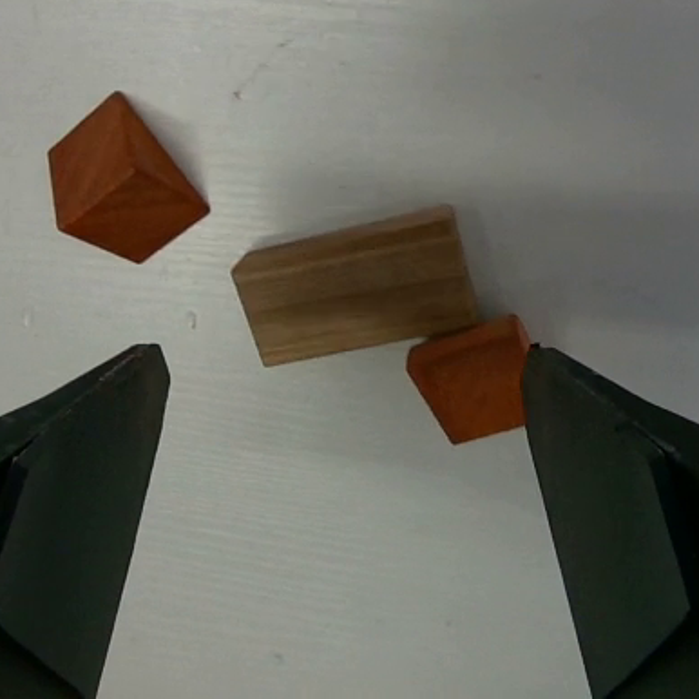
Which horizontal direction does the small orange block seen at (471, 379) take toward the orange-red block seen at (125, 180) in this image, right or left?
left

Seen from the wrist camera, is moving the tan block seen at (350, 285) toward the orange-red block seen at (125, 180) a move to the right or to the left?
left

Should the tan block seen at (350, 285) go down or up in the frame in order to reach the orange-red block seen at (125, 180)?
up

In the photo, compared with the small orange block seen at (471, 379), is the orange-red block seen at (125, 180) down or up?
up

